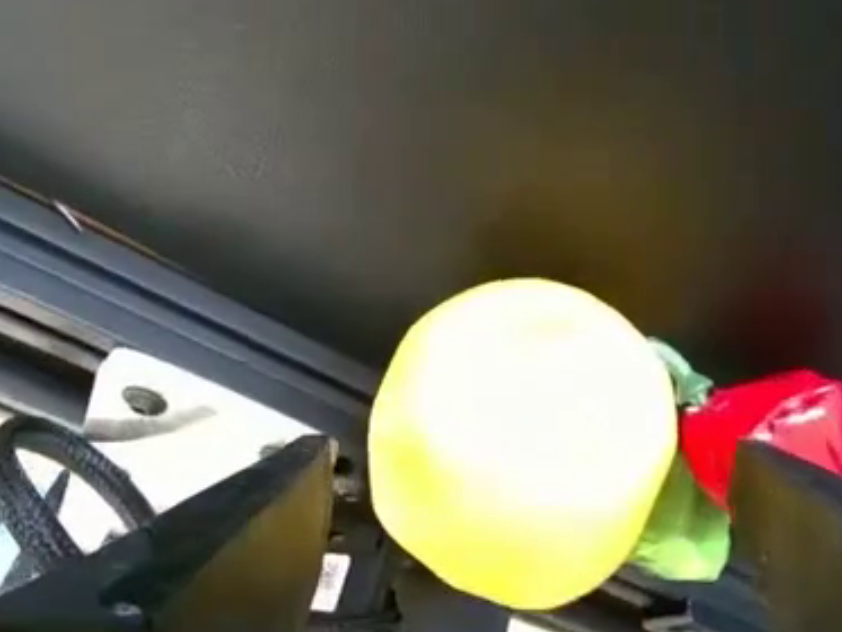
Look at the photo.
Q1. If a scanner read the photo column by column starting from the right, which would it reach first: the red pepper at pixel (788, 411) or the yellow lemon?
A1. the red pepper

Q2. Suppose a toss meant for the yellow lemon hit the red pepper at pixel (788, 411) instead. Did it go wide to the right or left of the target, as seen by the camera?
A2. right

